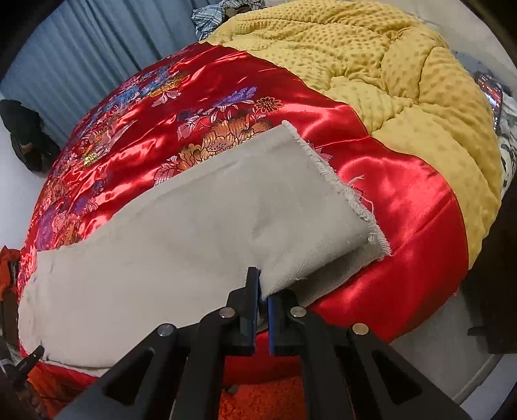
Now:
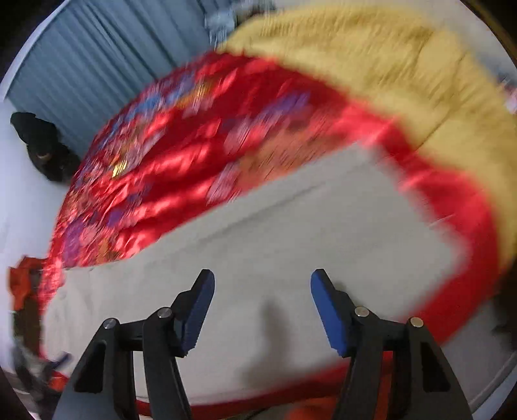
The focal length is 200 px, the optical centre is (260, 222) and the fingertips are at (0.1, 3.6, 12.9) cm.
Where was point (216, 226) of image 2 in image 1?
[147, 204]
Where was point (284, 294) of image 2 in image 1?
[202, 266]
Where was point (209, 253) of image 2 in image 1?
[144, 229]
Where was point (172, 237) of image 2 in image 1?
[119, 217]
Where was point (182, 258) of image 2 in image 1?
[124, 235]
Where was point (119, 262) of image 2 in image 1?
[79, 243]
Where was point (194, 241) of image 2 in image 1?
[134, 219]
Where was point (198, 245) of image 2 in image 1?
[135, 222]
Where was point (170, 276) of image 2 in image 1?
[115, 251]
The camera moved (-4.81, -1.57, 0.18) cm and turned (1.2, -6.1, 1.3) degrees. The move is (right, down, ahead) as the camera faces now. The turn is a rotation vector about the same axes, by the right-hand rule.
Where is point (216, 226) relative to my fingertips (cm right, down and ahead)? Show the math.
Match in image 1: (147, 204)
Lens distortion: too large to triangulate
Estimated depth ~ 19.5 cm
Right of the camera = (x - centre x) * depth / focal length = (216 - 260) * 19.5 / 200 = -4.3 cm
Down from the camera = (y - centre y) * depth / focal length = (226 - 222) * 19.5 / 200 = 0.4 cm
From the fingertips = (right, down, depth) - fingertips = (-4.3, 0.4, 19.5) - (0.1, 3.6, 12.9) = (-4.4, -3.2, 6.6) cm
Between the fingers? no
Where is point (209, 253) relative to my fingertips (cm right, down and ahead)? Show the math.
Match in image 1: (144, 229)
Lens distortion: too large to triangulate
Estimated depth ~ 18.6 cm
Right of the camera ~ -4.9 cm
Down from the camera ~ 2.9 cm
From the fingertips = (right, down, depth) - fingertips = (-4.9, 2.9, 18.6) - (0.1, 3.6, 12.9) = (-5.0, -0.7, 5.7) cm
Between the fingers? no
